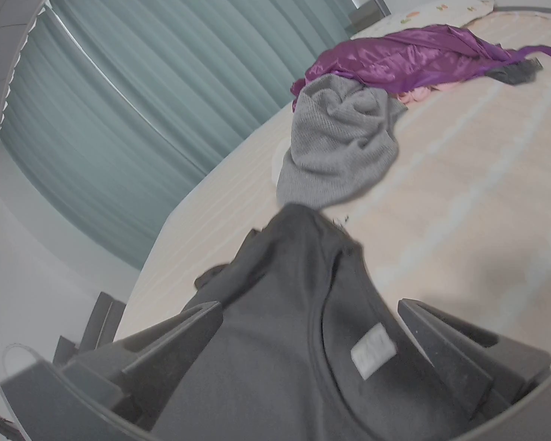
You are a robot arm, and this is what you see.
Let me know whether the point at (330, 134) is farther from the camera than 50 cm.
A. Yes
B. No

B

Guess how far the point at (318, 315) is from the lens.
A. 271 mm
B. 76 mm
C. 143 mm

C

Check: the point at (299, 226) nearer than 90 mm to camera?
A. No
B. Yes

A

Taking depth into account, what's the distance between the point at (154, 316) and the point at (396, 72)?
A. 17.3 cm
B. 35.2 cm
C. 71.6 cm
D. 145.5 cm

C

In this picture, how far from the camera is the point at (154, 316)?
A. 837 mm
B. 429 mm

B

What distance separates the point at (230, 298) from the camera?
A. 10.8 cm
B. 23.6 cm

B

